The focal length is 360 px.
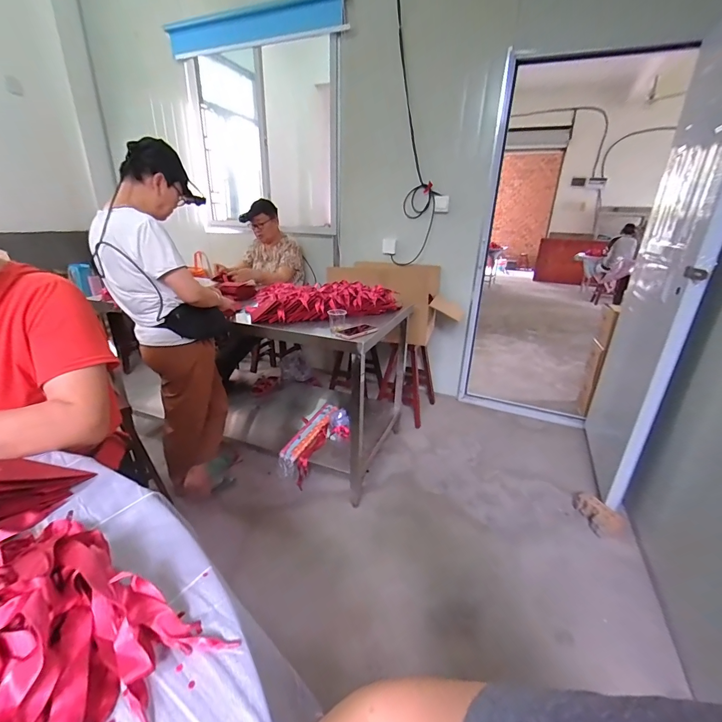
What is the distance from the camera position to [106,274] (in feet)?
3.894

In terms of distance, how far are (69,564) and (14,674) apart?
7.8 centimetres

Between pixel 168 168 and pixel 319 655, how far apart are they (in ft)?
5.197

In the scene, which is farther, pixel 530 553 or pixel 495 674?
pixel 530 553

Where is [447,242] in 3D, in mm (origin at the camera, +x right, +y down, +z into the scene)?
(534, -736, 2204)

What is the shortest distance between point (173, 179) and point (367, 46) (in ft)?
4.732

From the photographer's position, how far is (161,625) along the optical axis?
1.033 ft

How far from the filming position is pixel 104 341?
0.684 metres

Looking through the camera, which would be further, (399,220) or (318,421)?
(399,220)

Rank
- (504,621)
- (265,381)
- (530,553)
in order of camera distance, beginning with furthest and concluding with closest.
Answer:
(265,381) → (530,553) → (504,621)

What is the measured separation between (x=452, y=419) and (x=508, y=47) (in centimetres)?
196.7

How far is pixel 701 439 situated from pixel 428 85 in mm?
2007

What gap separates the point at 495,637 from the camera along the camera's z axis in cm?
113.8

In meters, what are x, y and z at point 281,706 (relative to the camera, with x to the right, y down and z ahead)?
(-0.073, 0.317, 0.327)

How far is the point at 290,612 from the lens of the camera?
102.1cm

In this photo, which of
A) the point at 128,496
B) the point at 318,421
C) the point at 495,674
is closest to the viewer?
the point at 128,496

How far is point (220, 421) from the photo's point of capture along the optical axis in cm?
163.4

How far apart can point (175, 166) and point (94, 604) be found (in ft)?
4.407

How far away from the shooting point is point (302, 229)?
8.369ft

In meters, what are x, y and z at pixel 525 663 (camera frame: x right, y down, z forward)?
(0.497, 0.911, 1.072)

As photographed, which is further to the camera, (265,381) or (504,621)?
(265,381)

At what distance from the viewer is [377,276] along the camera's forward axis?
191.9 cm

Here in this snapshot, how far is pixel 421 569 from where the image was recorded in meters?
1.311
